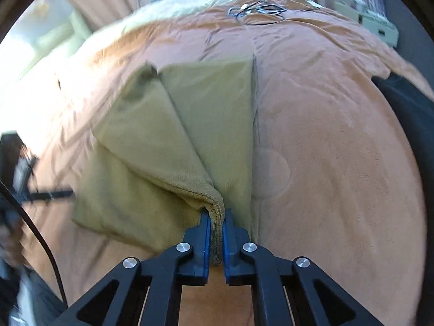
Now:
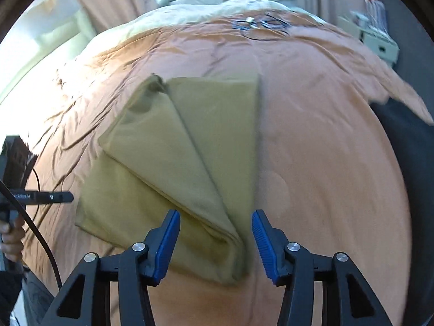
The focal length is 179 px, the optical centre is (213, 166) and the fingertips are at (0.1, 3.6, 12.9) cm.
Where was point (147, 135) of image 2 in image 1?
[139, 122]
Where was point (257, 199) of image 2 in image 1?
[255, 177]
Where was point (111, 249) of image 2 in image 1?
[105, 243]
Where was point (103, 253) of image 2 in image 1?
[97, 247]
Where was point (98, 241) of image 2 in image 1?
[93, 235]
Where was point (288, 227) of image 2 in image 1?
[291, 207]
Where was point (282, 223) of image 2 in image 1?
[284, 203]
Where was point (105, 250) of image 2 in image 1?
[99, 244]
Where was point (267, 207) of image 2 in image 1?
[267, 185]
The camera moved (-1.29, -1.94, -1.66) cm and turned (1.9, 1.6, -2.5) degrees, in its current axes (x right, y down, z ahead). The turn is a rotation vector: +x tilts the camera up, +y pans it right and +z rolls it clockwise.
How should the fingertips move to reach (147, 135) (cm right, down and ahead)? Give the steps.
Same point in image 1: (139, 122)
Lens distortion: too large to triangulate
Depth ≈ 28.1 cm
Right of the camera ≈ -11.0 cm
Down from the camera ≈ -5.2 cm
Offset = (right, down, depth) − fingertips = (-11.0, -5.2, 28.1) − (0.1, 3.6, 12.9) = (-11.1, -8.8, 15.2) cm
Is that point where the fingertips would close? no
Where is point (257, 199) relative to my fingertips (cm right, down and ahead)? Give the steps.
Same point in image 1: (255, 177)
Lens distortion: small
Without the rotation = (255, 177) rotated by (-1.9, -1.6, 2.5) degrees = (249, 185)
Shift in y = 185 − 199 = -14 px
Pixels from centre = 185 − 166 = 19 px
Depth = (focal length × move down − pixels from centre × move ahead) ÷ shift = (179 × (-1.94) − 19 × (-1.66)) ÷ (-14) = (-347.26 − (-31.54)) ÷ (-14) = -315.72 ÷ (-14) = 22.6 cm
Right of the camera ≈ 5.8 cm
Down from the camera ≈ 4.3 cm
Offset = (right, down, depth) − fingertips = (5.8, 4.3, 22.6) − (0.1, 3.6, 12.9) = (5.7, 0.7, 9.7) cm
Is that point where the fingertips would close? no
